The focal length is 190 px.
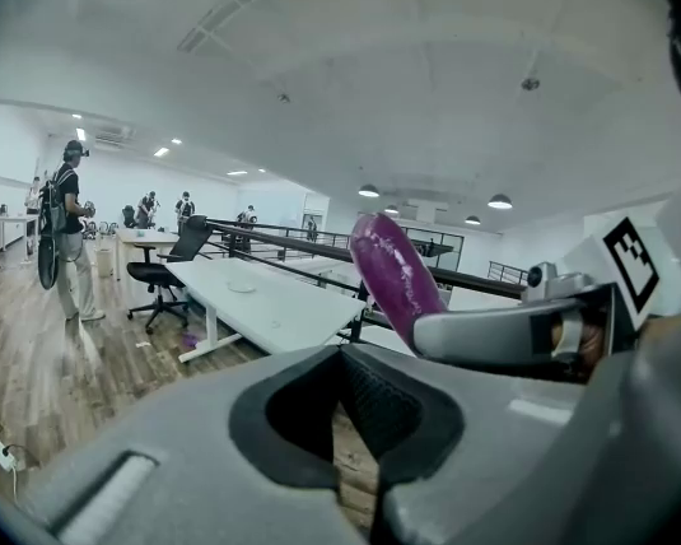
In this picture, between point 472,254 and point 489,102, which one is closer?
point 489,102

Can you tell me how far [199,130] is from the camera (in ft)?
7.089

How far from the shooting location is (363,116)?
9.089 ft

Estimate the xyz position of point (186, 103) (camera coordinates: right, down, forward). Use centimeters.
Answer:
(-229.6, -242.9, 173.7)

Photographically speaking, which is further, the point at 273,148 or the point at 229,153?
the point at 273,148

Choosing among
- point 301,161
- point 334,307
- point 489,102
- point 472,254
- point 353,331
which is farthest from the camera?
point 472,254

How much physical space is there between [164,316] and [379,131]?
176.80 inches

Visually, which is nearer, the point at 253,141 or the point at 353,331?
the point at 353,331

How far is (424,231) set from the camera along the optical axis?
7.722m

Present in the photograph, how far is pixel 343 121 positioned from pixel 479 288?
3.678 metres

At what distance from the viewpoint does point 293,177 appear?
431.6 cm

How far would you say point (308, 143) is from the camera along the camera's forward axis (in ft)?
12.724

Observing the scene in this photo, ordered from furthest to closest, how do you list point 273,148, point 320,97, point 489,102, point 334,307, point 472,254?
point 472,254, point 273,148, point 320,97, point 489,102, point 334,307

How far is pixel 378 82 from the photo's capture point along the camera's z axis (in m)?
1.922

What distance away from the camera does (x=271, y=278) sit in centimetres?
125.2

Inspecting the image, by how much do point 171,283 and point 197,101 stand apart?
2718mm

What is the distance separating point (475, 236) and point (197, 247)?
29.255 feet

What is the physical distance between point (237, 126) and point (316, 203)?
13.292ft

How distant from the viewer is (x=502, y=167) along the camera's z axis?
3123mm

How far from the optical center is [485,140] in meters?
2.538

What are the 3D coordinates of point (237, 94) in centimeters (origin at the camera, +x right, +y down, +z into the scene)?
(-173.0, -290.4, 218.5)

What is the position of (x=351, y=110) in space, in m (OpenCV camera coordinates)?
(0.199, -2.786, 2.647)

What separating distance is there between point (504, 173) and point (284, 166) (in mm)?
5171
